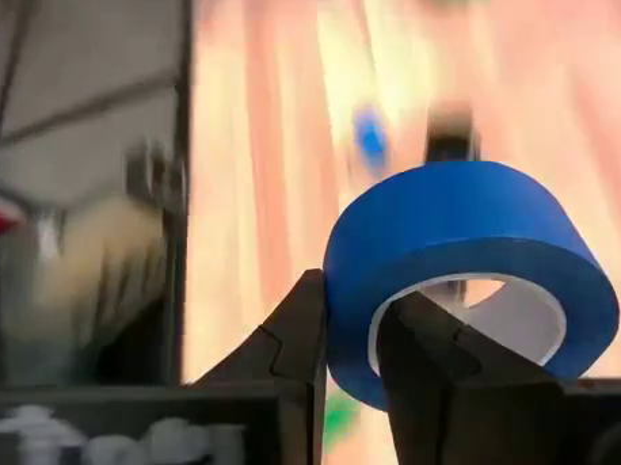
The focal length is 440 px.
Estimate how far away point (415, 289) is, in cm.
9.5
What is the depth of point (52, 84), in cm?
217.3
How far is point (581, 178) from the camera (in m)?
0.290
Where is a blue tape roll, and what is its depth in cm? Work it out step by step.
Position in the image: (460, 220)
Edge pixels: (328, 299), (592, 254)
Size in pixels = sqrt((592 - 328)^2 + (299 - 254)^2) = 268 px
Real size ≈ 5.2 cm
Depth = focal length * real size / size in pixels = 440 * 5.2 / 268 = 8.5 cm
